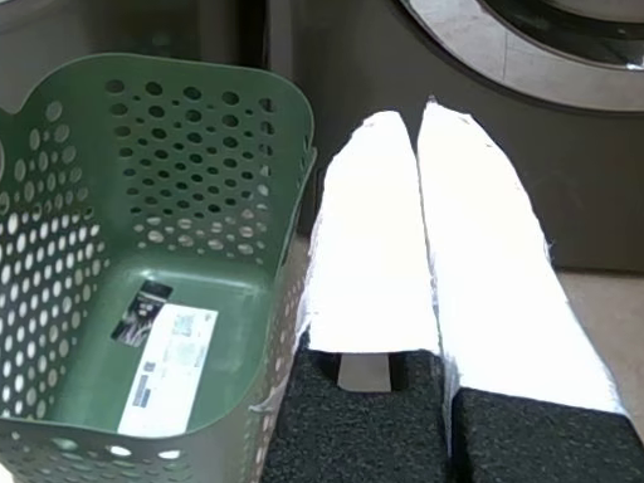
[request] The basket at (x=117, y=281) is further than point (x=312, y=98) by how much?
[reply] 13.2cm
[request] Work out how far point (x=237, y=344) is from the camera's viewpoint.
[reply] 96.2cm
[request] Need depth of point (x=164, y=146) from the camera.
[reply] 88.8cm
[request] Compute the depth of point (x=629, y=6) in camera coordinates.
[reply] 71.8cm
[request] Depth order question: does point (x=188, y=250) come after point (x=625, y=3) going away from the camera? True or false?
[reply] true
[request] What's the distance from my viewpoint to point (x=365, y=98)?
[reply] 84.2cm
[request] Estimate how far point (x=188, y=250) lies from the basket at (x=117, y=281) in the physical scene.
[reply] 9.0cm
